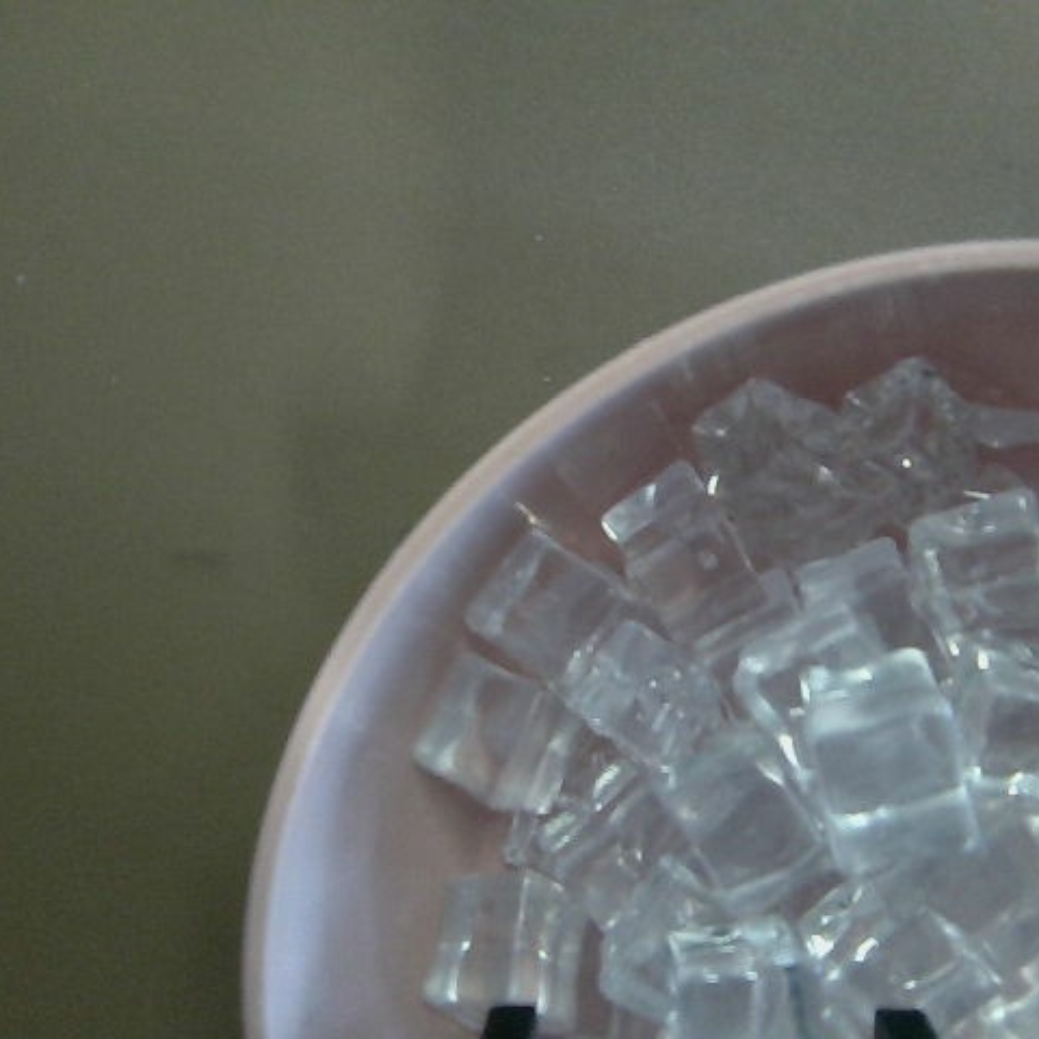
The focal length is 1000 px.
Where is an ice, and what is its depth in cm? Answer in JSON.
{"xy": [514, 929], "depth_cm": 18.3}
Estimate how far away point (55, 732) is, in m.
0.225
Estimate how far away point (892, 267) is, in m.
0.122
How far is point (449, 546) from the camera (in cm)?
13.1
